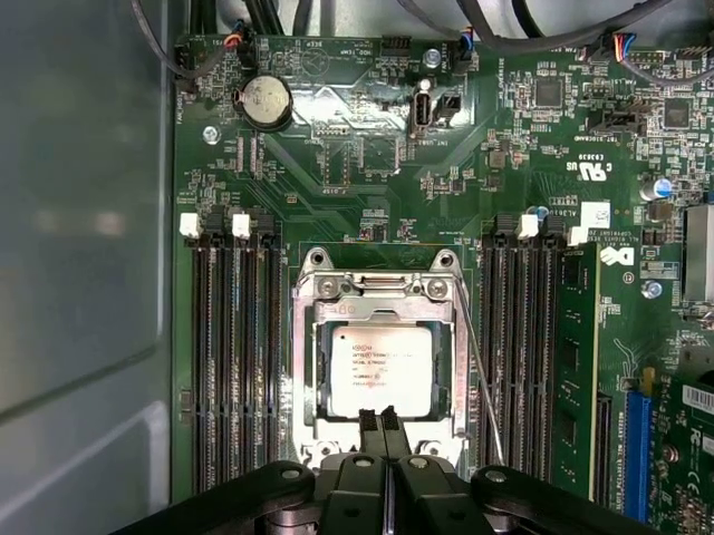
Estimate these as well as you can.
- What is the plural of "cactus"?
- The plural of "cactus" is "cacti" or "cactuses".
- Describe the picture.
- A black gripper reaches over a green computer motherboard with a processor in a metal socket frame, flanked by long black memory slots.
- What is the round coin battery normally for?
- Powering the clock and saved settings
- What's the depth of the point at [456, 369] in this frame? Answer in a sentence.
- Looking through the camera, the point at [456, 369] is about 0.192 metres away.
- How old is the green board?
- Can't tell from the photo
